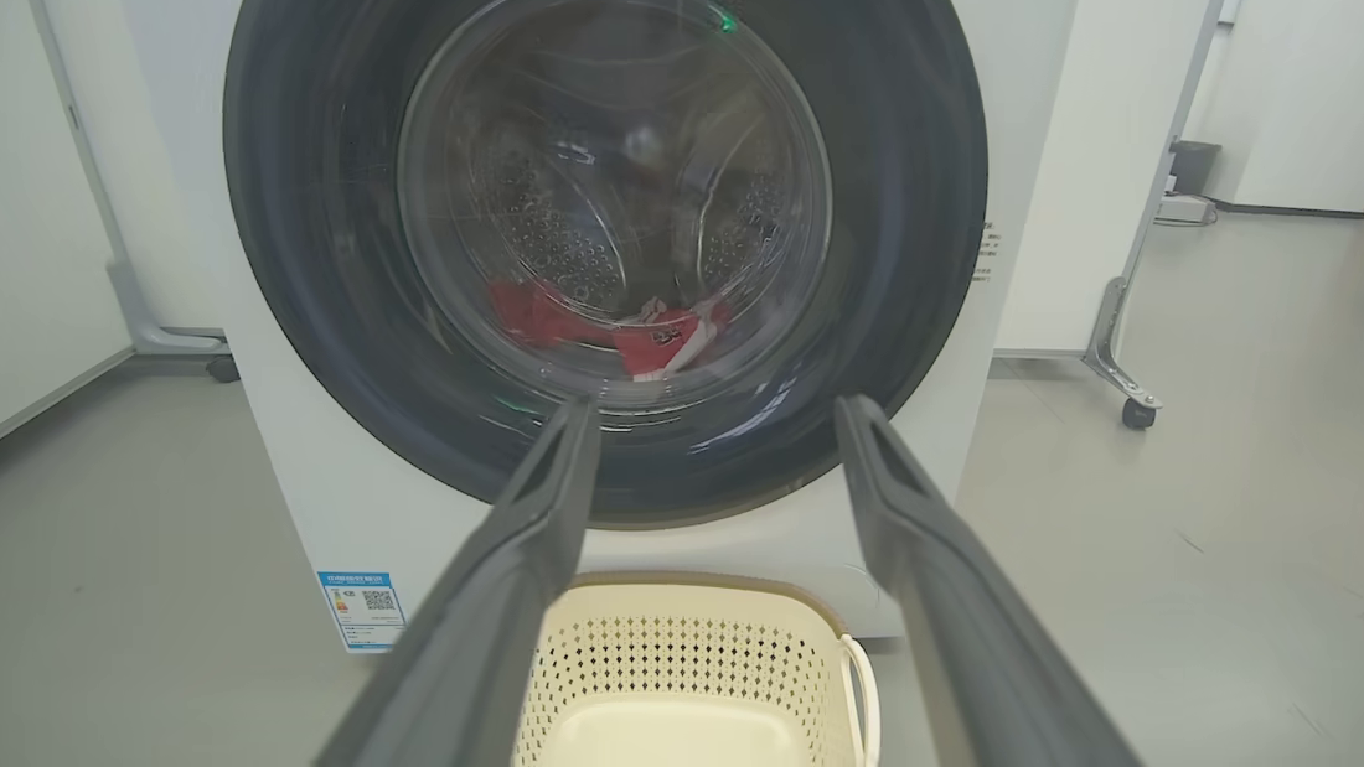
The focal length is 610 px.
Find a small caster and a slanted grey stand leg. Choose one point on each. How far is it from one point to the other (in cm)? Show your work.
Small caster: pixel (213, 366), depth ≈ 104.5 cm
Slanted grey stand leg: pixel (1138, 411), depth ≈ 102.8 cm
Gap in the image plane ≈ 160.6 cm
Depth gap = 104.5 − 102.8 = 1.7 cm
Total distance = √(gap in the image plane² + depth gap²) = √(160.6² + 1.7²) = 160.6 cm
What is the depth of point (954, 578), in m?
0.069
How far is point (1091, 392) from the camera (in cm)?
115.3
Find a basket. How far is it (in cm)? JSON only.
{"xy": [687, 672], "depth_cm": 56.1}
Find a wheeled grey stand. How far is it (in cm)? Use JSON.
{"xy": [1018, 715], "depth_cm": 5.6}
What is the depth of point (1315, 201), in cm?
244.7
